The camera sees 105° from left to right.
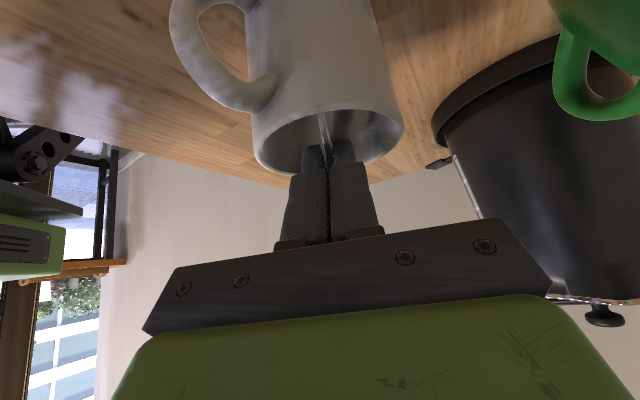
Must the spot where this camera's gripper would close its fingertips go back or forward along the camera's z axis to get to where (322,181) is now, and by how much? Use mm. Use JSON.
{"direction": "back", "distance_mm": 38}

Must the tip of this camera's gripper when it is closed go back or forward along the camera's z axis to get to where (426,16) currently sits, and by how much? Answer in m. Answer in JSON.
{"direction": "forward", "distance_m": 0.020}

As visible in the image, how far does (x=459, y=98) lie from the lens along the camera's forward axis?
252 millimetres

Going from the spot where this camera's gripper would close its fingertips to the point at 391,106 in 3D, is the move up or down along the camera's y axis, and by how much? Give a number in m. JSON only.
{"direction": "up", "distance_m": 0.017}

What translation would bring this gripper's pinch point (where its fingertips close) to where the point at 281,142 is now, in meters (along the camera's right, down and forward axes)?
(-0.032, -0.014, 0.009)

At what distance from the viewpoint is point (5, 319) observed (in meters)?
1.451

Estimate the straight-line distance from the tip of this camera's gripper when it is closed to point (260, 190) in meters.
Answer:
1.060

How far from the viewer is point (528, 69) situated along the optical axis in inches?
8.23

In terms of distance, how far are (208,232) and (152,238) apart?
1.963ft

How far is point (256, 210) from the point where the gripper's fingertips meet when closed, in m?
1.064

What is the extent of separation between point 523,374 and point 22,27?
25.8 cm

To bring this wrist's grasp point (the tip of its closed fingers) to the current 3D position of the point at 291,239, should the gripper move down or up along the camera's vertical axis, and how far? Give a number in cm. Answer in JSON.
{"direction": "down", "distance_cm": 3.7}

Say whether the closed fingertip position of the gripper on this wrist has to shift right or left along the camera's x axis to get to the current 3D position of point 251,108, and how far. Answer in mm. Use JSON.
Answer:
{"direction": "left", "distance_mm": 36}

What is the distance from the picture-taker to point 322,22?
0.106 m

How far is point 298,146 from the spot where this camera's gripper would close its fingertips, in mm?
31

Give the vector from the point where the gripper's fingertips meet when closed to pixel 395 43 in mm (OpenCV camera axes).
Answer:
(51, -97, 39)

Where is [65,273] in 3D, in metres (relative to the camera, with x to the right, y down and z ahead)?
(-1.559, 0.450, 1.517)

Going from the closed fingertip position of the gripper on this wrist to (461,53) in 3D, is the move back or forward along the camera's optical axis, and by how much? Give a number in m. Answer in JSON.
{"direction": "forward", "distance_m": 0.059}

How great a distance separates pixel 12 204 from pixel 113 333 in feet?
6.612

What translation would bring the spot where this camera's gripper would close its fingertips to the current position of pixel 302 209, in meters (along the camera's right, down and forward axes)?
(-0.014, 0.027, -0.053)
